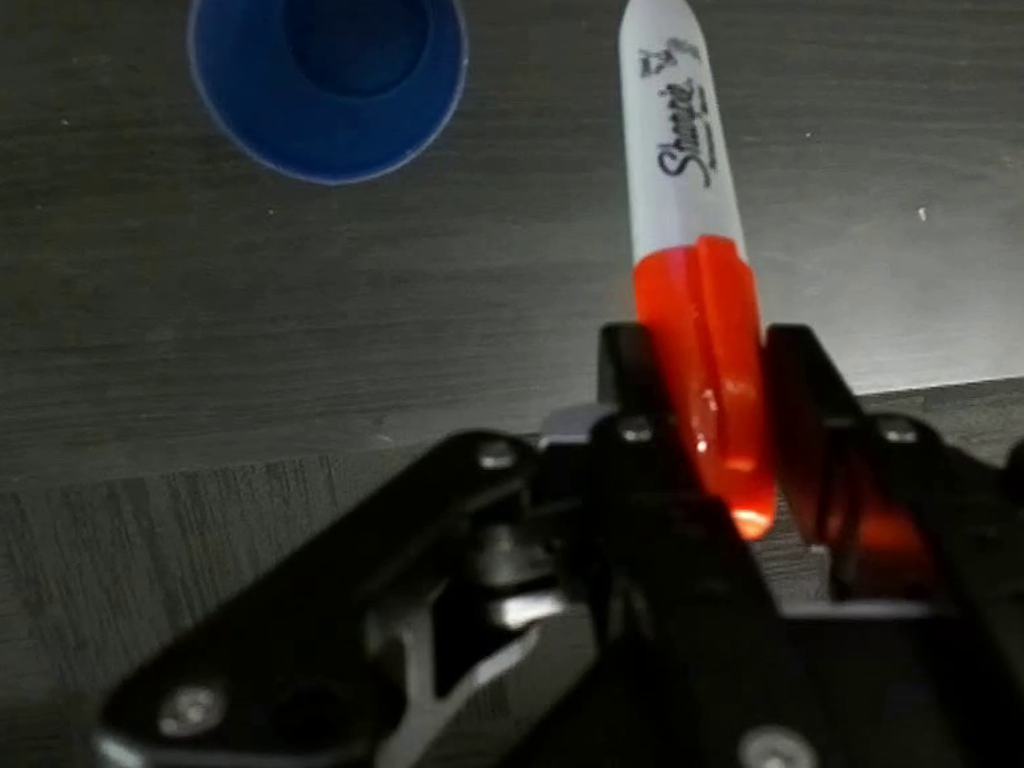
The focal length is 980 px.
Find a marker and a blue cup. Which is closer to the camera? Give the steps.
Marker: at (697, 304), depth ≈ 16.7 cm
Blue cup: at (324, 33), depth ≈ 34.2 cm
Comparison: 16.7 < 34.2
Answer: marker
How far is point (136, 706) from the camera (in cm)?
8.1
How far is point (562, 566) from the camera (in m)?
0.12
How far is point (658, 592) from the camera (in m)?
0.09
